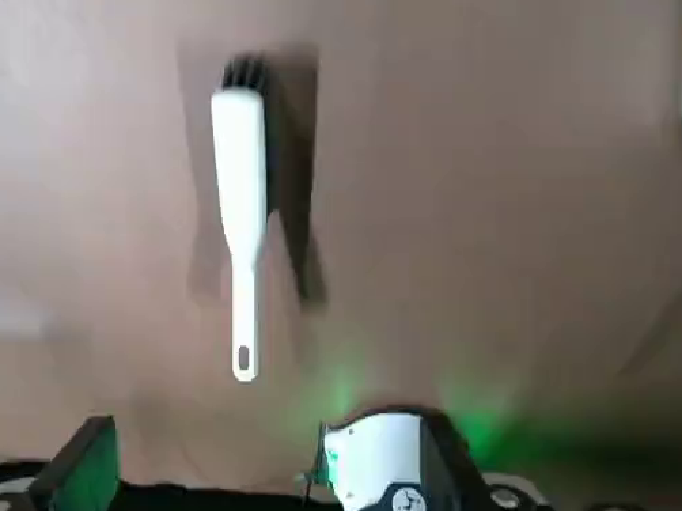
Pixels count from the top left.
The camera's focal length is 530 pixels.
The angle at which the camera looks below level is 53 degrees.
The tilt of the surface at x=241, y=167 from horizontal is 5 degrees.
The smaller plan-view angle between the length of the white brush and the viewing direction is 2 degrees.
